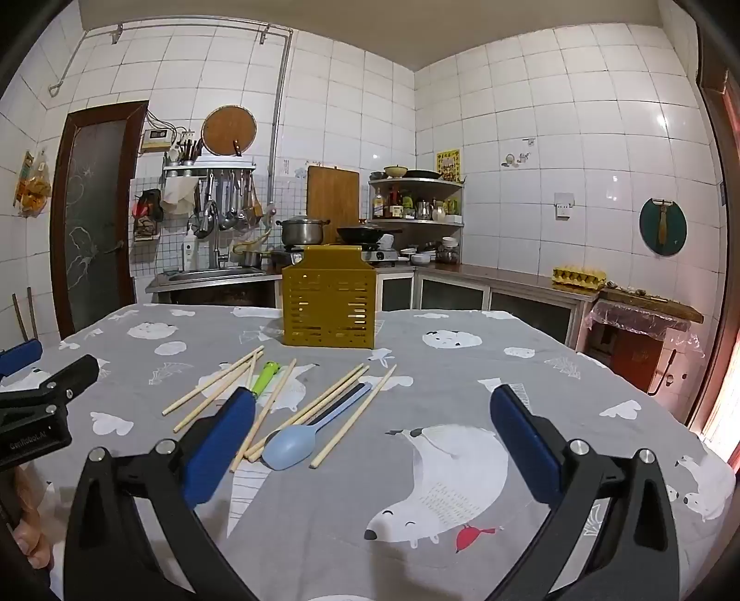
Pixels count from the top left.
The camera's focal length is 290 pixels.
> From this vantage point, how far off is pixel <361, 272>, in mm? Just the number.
450
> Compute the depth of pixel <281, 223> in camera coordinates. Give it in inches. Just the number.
60.6
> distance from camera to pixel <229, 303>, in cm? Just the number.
123.9
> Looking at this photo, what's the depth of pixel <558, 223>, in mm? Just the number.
1503
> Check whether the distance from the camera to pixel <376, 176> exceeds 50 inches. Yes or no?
Yes.
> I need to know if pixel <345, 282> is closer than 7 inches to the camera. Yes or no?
No.
